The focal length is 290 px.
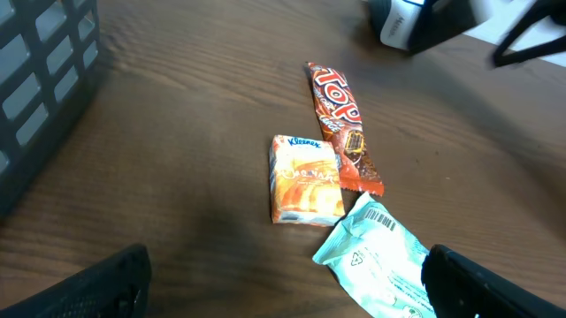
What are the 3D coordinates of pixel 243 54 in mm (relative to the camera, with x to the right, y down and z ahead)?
(-49, -124, 339)

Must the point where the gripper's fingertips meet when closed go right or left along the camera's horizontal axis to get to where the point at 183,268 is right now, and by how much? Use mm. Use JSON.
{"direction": "left", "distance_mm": 66}

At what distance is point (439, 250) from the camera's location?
8.5 centimetres

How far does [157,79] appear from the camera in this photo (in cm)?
27.8

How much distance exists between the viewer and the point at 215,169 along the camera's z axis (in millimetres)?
239

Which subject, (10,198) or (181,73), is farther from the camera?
(181,73)

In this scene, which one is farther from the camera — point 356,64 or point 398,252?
point 356,64

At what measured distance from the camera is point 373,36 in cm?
46.5

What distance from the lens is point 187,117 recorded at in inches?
10.29

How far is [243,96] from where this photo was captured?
0.298m

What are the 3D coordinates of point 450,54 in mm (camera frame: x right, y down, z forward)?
(298, -189, 513)

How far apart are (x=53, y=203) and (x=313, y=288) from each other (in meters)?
0.186

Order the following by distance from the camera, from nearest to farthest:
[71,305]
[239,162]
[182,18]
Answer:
[71,305] → [239,162] → [182,18]

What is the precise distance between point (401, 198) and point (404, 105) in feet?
0.492

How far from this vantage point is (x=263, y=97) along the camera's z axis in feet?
1.004

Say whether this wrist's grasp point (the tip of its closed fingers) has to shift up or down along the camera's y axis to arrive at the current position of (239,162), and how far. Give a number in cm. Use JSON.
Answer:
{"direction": "up", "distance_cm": 3.1}

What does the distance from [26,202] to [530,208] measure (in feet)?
1.549

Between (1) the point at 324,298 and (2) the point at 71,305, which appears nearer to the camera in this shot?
(2) the point at 71,305

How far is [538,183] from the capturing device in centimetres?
35.9

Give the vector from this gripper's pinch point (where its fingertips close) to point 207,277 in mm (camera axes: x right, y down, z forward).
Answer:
(-51, 45, 95)

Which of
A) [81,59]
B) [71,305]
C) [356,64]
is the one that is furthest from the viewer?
[356,64]

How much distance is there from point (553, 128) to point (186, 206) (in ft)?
1.866

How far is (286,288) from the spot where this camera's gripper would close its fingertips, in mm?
120

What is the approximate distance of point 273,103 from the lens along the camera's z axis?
0.305m

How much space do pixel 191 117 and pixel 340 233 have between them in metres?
0.165

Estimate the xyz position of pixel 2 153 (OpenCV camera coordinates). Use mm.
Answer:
(-143, -3, 144)

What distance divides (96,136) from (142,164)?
44 millimetres
